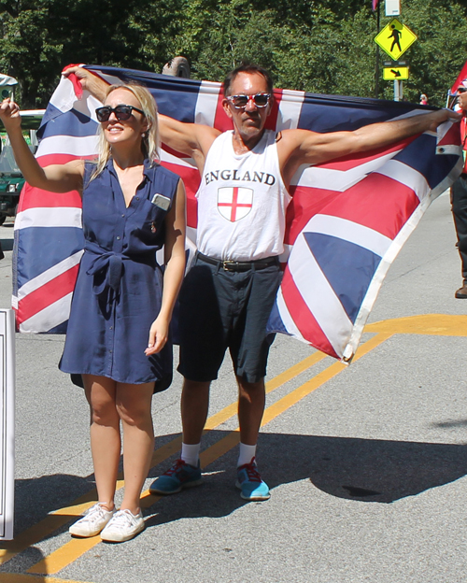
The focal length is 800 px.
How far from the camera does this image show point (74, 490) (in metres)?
4.06

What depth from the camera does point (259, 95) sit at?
3.68 metres

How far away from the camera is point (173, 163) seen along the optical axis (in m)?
4.34

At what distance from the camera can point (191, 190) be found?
441 centimetres

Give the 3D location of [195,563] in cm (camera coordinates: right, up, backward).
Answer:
(-16, -112, -329)

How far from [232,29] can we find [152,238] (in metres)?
37.0

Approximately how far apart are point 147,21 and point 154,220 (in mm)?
34573

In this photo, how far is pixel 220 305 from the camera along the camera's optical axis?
3.82 m

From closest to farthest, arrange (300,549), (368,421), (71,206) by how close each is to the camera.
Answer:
(300,549)
(71,206)
(368,421)

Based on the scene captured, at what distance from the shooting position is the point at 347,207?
4.07 metres

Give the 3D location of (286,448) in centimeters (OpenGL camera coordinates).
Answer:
(31, -92, -468)

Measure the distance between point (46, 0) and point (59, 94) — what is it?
31.0 meters

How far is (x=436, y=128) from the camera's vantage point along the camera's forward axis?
4117mm

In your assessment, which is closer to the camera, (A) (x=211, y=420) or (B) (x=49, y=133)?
(B) (x=49, y=133)

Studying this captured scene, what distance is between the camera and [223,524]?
12.0ft

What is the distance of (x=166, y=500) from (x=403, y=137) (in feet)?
7.16

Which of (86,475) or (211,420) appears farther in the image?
(211,420)

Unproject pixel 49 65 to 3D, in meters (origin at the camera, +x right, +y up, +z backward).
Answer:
(-7.89, 9.70, -34.53)

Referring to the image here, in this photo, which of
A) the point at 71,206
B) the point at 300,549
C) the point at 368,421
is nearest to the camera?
the point at 300,549

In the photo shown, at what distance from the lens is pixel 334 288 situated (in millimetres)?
3838

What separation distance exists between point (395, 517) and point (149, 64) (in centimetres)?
3551

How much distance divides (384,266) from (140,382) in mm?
1287

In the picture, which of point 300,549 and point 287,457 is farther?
point 287,457
